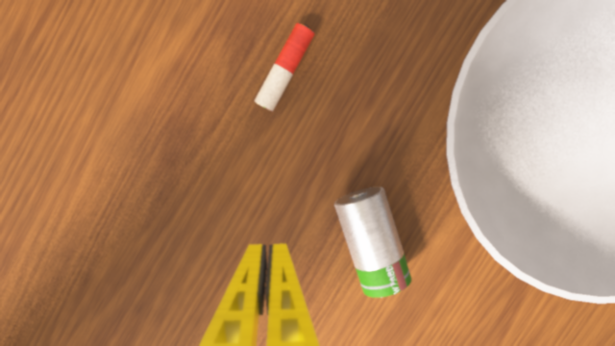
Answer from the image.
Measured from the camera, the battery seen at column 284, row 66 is 21.6 cm away.
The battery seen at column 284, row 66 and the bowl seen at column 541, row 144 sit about 13.9 cm from each other.
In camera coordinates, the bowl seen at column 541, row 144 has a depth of 23.0 cm.
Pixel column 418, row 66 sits 22.7 cm from the camera.
